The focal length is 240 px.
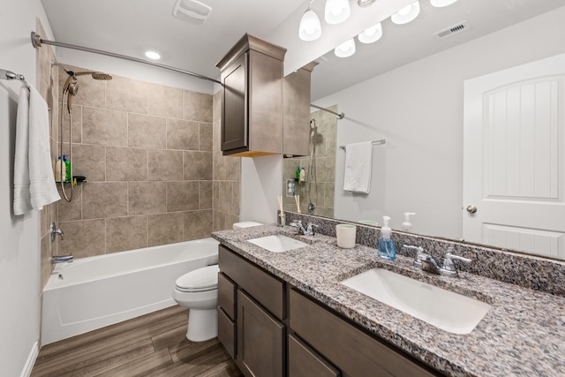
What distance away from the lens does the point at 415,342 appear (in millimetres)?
567

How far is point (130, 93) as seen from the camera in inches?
106

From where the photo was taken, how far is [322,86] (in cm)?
164

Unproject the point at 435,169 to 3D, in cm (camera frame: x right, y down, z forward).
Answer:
(71, -9, 111)

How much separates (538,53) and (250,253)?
1.38 meters

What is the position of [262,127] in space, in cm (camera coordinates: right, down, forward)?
(-15, -46, 183)

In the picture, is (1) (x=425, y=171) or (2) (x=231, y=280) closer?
(1) (x=425, y=171)

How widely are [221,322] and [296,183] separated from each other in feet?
3.68

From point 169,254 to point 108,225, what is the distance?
0.74 m

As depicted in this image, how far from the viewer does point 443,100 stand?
1.08m

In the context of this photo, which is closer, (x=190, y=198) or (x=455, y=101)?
(x=455, y=101)

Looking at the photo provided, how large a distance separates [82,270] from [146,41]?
2325 mm

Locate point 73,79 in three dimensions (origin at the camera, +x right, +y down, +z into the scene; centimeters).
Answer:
(-187, -98, 215)

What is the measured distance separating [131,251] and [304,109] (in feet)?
8.12

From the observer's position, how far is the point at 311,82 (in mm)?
1733

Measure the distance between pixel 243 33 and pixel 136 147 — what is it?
1720 mm

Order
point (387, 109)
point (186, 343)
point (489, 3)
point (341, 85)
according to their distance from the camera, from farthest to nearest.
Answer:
point (186, 343) → point (341, 85) → point (387, 109) → point (489, 3)

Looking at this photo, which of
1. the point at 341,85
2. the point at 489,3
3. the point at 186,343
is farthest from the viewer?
the point at 186,343

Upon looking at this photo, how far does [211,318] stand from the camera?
6.26 ft

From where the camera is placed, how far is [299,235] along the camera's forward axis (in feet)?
5.41

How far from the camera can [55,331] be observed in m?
1.88

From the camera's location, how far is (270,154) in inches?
86.7

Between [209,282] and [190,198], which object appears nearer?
[209,282]
